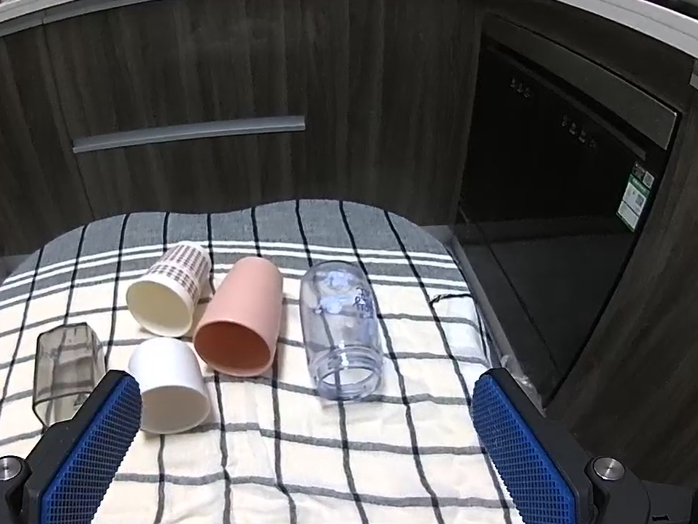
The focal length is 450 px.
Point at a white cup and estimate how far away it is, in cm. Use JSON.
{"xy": [175, 403], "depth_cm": 33.8}
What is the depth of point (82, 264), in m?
0.543
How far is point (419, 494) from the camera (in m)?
0.308
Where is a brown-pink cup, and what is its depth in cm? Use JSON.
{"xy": [236, 334], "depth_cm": 40.9}
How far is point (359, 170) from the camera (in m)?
1.121
